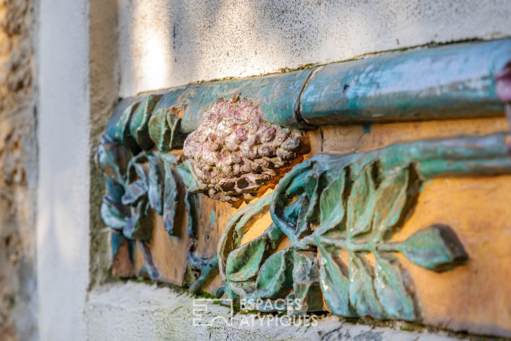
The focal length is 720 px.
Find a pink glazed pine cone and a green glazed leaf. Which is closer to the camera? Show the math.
Pink glazed pine cone: at (241, 151), depth ≈ 66.0 cm
Green glazed leaf: at (389, 203), depth ≈ 56.8 cm
Comparison: 56.8 < 66.0
Closer to the camera: green glazed leaf
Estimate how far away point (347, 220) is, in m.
0.596
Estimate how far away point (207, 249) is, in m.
0.783
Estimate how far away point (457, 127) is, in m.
0.539
